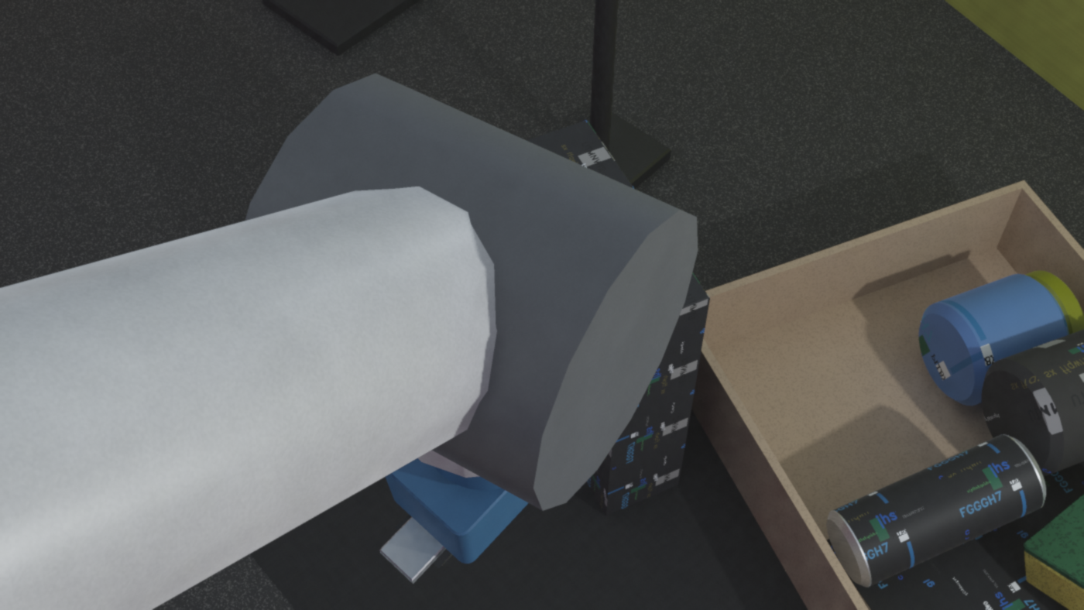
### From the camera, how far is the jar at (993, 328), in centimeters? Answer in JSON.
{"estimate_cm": 94.2}

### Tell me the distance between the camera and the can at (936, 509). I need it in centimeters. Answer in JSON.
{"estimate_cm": 85.3}

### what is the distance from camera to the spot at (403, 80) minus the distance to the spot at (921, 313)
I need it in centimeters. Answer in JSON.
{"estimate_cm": 15.8}

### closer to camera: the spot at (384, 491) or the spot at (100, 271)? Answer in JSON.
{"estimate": "spot at (100, 271)"}

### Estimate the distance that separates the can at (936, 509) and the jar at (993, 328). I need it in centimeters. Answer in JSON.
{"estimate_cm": 15.8}

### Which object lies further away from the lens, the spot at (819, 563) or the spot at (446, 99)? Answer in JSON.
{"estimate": "spot at (446, 99)"}

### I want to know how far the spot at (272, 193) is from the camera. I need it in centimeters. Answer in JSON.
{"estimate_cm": 31.6}

